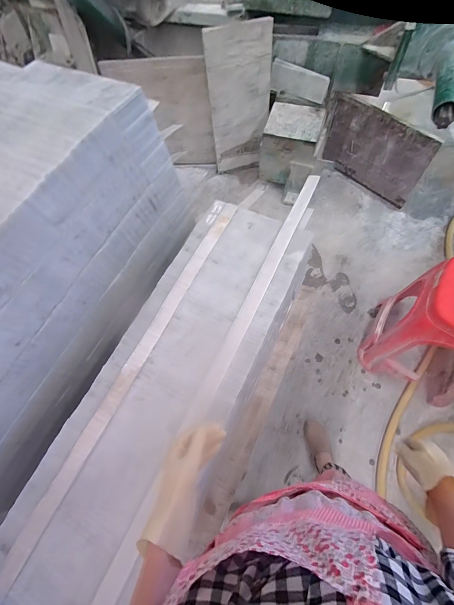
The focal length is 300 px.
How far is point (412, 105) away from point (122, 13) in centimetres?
185.6

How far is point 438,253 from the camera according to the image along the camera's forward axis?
59.02 inches

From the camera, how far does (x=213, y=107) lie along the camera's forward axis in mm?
1567

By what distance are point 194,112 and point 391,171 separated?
1125 mm

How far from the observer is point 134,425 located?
2.052 feet

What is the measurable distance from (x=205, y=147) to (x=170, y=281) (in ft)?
4.705

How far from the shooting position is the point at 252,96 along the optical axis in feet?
5.123

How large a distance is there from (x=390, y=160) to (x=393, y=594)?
5.891ft

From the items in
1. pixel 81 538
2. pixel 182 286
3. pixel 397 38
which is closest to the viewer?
pixel 81 538

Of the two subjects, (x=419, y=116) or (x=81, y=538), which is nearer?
(x=81, y=538)

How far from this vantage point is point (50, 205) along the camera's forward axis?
544 mm

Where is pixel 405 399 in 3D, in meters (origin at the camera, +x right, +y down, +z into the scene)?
(0.741, 0.403, 1.228)

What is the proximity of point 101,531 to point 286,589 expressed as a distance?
1.609ft

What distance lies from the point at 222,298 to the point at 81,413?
40.3 cm

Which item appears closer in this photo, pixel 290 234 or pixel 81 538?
pixel 81 538

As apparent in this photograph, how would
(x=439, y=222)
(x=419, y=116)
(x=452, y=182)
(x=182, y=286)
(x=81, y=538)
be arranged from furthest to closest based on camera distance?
(x=419, y=116), (x=452, y=182), (x=439, y=222), (x=182, y=286), (x=81, y=538)

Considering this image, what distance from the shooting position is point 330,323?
1.396 m

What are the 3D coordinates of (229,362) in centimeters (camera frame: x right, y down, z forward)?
(0.6, 13.4, 65.8)

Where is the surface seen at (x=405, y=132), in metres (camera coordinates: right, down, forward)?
(0.828, -0.788, 1.383)

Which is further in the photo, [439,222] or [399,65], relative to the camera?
[439,222]

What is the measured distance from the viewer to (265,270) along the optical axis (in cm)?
75.0

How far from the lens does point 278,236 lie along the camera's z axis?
803mm

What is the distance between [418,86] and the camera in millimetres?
1994
